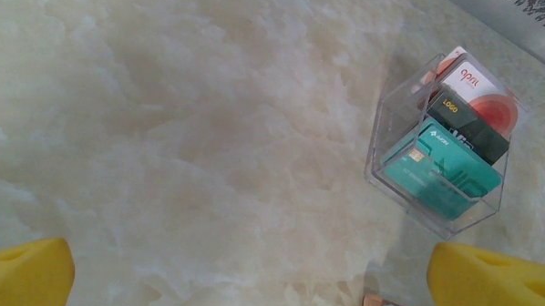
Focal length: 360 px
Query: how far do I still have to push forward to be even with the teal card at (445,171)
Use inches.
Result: 7.1 inches
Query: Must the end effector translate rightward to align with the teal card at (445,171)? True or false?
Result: true
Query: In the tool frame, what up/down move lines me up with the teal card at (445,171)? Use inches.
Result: 3.5 inches down
